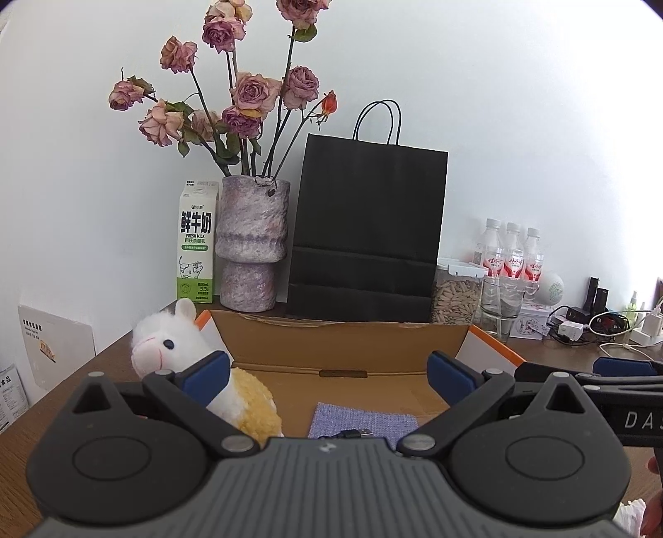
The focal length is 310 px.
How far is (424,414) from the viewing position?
0.293 meters

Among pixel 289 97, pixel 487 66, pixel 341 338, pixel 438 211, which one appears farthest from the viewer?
pixel 487 66

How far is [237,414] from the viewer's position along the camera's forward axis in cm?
16.7

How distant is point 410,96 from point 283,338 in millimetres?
559

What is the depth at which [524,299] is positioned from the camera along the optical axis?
612 millimetres

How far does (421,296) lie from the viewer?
0.538 meters

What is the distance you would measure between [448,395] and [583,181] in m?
0.864

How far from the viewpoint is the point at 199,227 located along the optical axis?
1.748 feet

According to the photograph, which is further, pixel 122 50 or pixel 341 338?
pixel 122 50

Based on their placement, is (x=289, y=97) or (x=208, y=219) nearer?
(x=289, y=97)

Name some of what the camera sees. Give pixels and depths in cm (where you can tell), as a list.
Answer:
- black paper bag [367,232]: 52.3 cm
- black USB cable [354,433]
- milk carton [197,244]: 53.8 cm
- open cardboard box [332,344]: 35.5 cm

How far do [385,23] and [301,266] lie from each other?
1.964 ft

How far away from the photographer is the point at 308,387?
329 mm

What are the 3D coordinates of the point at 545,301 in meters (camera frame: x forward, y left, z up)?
(0.606, -0.514, -0.058)

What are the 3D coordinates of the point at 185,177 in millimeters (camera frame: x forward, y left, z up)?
(604, 316, 218)

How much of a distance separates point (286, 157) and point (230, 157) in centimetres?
12.7

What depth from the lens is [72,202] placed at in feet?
1.987

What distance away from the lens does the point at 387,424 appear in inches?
10.42
